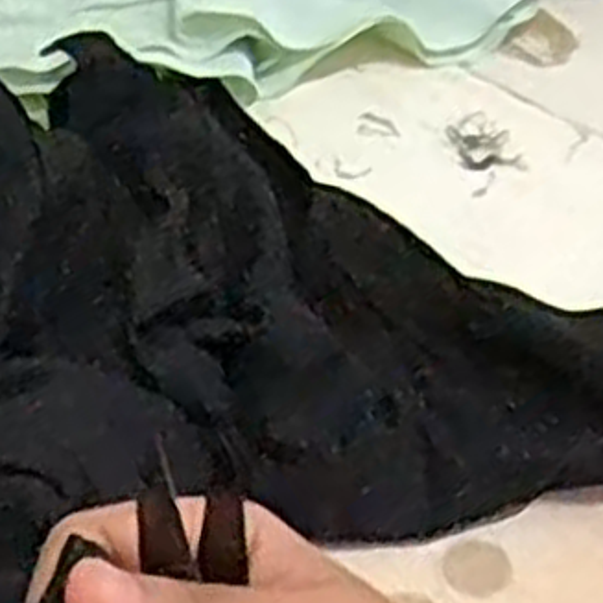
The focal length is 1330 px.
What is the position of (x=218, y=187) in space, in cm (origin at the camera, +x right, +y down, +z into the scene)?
(-4.1, -5.6, 65.5)

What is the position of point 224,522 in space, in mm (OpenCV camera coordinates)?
(-15, 44, 269)

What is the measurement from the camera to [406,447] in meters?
0.575

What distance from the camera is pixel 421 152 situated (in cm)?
81.7

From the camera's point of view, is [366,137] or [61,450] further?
[366,137]

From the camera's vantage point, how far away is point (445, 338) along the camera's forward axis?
0.614 metres

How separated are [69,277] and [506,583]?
21.7 cm

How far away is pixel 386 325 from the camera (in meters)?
0.626

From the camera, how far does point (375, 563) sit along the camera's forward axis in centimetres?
54.5

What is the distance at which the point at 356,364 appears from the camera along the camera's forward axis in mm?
596

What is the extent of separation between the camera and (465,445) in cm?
57.7

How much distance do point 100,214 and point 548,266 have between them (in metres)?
0.272

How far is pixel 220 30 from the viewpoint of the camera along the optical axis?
2.797ft

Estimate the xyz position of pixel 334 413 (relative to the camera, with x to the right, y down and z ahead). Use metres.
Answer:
(0.014, 0.047, 0.575)

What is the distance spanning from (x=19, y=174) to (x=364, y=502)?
0.707 feet

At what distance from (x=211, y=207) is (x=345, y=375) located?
0.109 metres

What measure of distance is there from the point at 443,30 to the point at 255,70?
142mm

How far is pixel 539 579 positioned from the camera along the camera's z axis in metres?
0.554

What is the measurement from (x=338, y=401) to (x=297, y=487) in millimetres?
50
